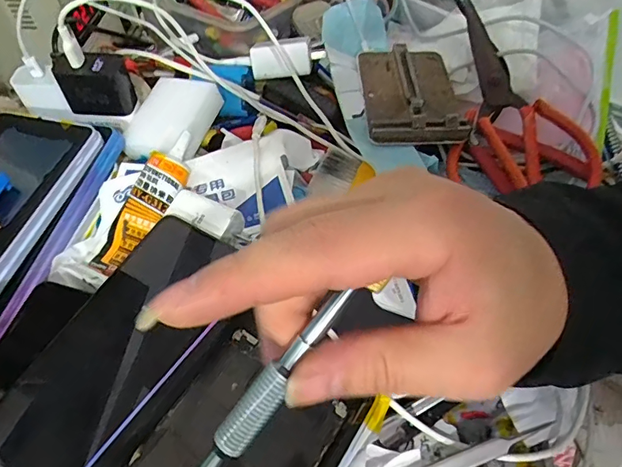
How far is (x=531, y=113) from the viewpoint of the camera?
14.63 inches

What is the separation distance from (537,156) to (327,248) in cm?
31.1

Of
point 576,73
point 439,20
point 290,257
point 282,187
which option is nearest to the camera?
point 290,257

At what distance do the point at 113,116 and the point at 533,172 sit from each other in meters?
0.35

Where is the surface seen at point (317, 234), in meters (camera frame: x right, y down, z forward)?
(0.002, 0.000, 0.127)

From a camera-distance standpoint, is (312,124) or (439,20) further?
(439,20)

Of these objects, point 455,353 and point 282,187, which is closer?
point 455,353

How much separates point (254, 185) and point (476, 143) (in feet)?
0.62

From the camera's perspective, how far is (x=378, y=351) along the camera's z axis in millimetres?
149

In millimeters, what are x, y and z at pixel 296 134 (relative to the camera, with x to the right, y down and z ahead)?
(-13, -85, 392)

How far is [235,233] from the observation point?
0.31 meters

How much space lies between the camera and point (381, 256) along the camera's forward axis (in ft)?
0.43

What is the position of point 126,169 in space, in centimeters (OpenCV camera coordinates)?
(-14.6, -5.1, 36.4)

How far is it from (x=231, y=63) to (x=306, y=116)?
0.322 ft

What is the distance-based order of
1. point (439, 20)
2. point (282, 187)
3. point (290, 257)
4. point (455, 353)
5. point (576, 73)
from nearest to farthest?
1. point (290, 257)
2. point (455, 353)
3. point (282, 187)
4. point (576, 73)
5. point (439, 20)

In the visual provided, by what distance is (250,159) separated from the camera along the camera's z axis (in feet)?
1.16

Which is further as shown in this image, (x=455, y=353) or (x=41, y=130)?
(x=41, y=130)

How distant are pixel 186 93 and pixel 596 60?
1.229 ft

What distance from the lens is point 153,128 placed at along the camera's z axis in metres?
0.38

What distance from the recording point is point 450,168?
0.38 metres

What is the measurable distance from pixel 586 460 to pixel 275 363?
0.22m

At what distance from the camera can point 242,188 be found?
343mm

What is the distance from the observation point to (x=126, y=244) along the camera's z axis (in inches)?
12.76
